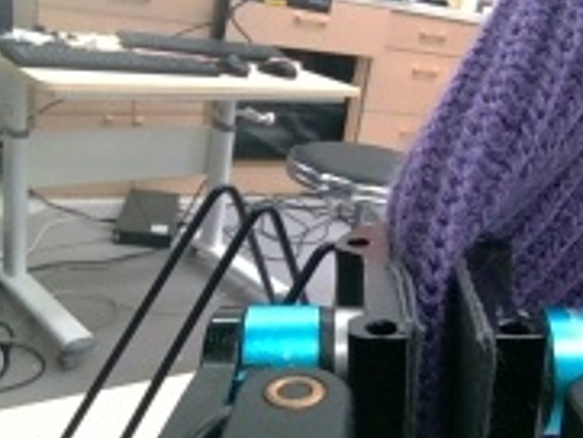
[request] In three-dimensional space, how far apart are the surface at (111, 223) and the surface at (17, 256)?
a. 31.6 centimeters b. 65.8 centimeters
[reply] b
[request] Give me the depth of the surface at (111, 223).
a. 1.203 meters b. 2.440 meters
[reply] b
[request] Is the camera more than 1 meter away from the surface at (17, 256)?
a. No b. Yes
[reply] b
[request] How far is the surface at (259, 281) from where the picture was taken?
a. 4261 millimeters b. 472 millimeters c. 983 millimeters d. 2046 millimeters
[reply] d
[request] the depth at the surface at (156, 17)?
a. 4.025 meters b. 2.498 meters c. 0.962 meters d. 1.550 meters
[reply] b
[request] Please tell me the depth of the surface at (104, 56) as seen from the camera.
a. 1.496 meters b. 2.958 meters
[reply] a
